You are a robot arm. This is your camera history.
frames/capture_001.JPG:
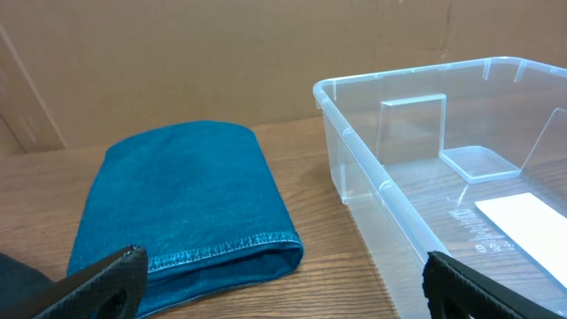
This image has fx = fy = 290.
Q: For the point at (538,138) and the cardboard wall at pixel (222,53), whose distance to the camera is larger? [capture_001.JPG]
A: cardboard wall at pixel (222,53)
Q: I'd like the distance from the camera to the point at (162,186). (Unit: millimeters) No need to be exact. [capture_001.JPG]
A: 333
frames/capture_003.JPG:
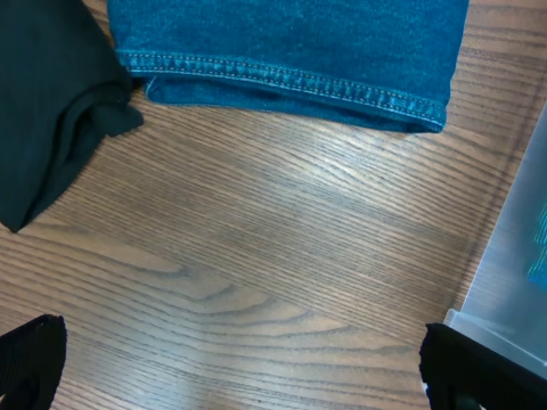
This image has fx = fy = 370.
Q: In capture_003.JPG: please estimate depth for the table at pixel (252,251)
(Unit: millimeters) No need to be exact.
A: 274
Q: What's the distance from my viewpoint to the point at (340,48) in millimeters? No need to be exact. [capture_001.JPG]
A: 559
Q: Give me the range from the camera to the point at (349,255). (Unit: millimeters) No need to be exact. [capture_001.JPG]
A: 297
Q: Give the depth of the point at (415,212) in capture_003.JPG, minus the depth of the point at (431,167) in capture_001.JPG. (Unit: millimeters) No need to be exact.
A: -128
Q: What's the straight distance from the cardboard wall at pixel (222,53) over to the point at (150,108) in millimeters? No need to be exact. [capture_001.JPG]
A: 188
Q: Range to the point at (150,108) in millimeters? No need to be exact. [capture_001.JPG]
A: 583
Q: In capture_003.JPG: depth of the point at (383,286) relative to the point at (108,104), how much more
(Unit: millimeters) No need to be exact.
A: 74
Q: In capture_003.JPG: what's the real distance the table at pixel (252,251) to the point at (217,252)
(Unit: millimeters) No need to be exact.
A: 26
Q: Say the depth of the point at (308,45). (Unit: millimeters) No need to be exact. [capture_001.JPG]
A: 550
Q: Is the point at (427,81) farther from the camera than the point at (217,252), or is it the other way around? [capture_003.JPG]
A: point at (217,252)
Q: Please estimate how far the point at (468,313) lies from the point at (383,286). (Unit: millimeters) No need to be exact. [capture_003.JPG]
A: 67
